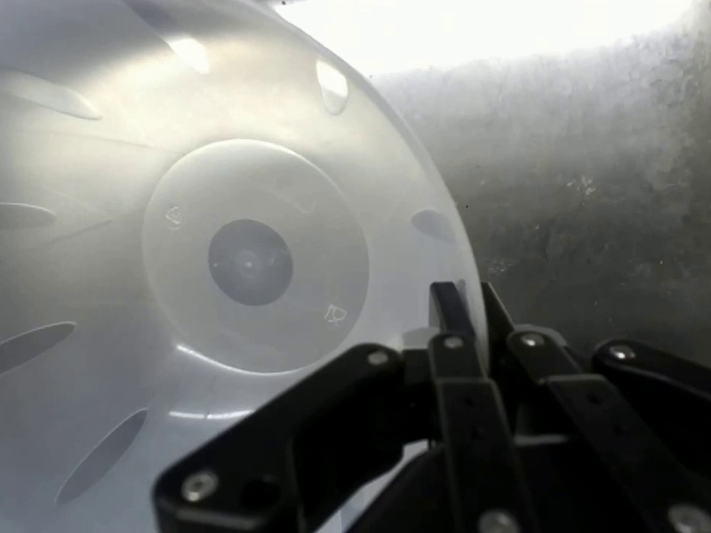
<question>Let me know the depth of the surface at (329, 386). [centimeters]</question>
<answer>10.9</answer>
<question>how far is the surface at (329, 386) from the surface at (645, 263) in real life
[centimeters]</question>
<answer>17.0</answer>
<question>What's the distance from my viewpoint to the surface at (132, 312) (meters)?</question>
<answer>0.240</answer>
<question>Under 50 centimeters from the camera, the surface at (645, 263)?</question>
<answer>yes</answer>
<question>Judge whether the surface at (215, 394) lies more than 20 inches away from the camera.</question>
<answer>no</answer>
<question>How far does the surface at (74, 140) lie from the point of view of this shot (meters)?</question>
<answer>0.207</answer>
